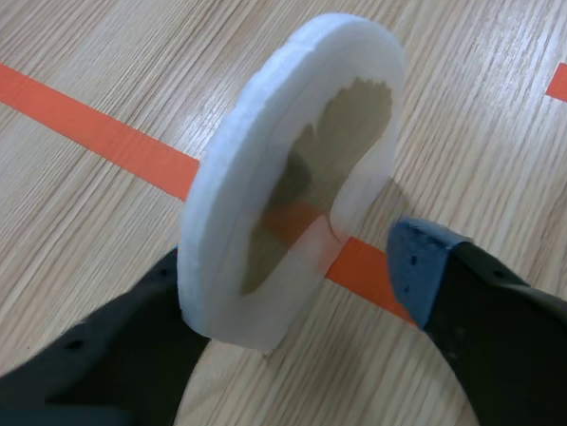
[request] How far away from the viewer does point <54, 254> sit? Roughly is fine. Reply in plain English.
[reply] The distance between the lens and point <54, 254> is 168 millimetres.
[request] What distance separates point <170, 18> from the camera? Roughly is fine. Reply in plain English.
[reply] The camera is separated from point <170, 18> by 210 millimetres.
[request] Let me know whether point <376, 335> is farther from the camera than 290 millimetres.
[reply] Nope.
